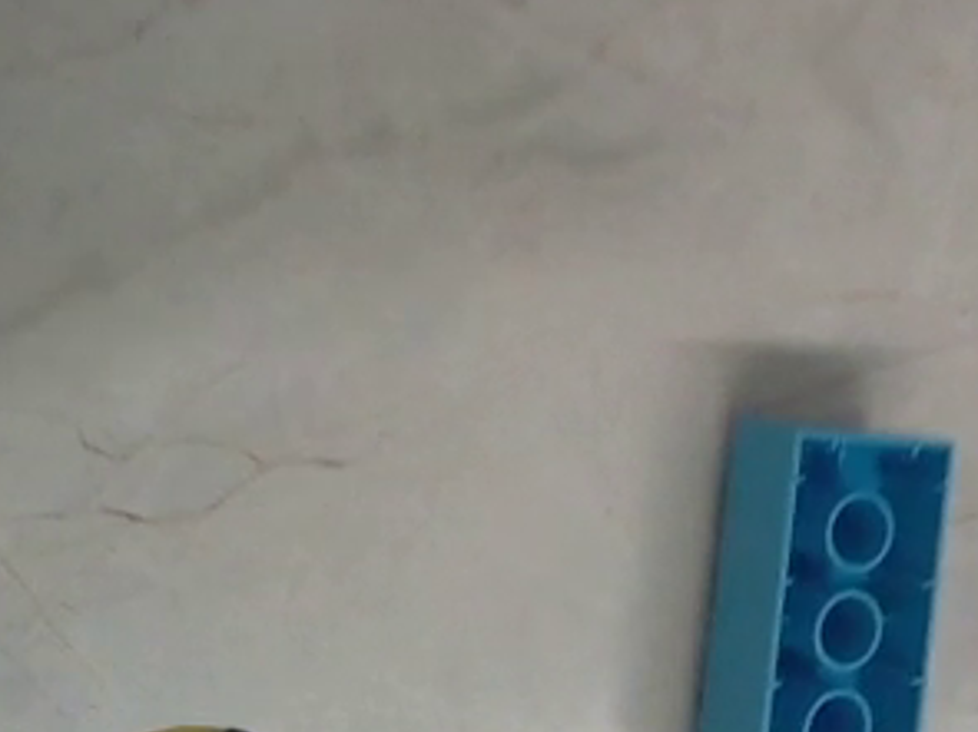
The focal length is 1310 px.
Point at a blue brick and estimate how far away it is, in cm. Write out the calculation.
Location: (817, 657)
Opposite edges: (710, 620), (931, 644)
Size in pixels = sqrt((931 - 710)**2 + (644 - 620)**2) = 222 px
Actual size ~ 3.7 cm
Distance = focal length * actual size / size in pixels = 1310 * 3.7 / 222 = 21.8 cm
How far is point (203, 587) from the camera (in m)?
0.185
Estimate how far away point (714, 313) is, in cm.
22.1
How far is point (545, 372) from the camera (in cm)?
20.7
